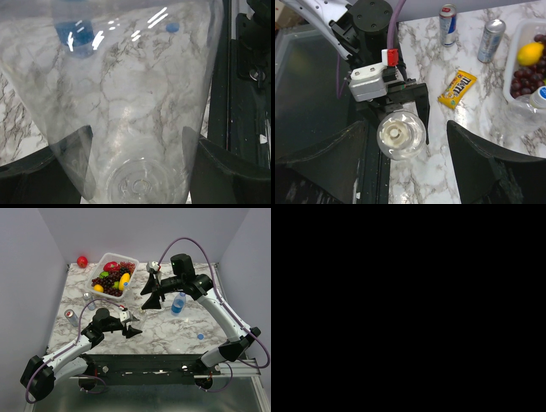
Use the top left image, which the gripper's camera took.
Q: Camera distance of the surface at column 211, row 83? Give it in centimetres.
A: 39.6 cm
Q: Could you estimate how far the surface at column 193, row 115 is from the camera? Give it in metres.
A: 0.360 m
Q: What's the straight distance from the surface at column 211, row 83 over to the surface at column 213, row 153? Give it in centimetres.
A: 33.0 cm
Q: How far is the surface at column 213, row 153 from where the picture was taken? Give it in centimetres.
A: 9.1 cm
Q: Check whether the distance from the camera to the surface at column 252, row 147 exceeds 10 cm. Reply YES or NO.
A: YES
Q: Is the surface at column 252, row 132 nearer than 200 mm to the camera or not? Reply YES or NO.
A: NO
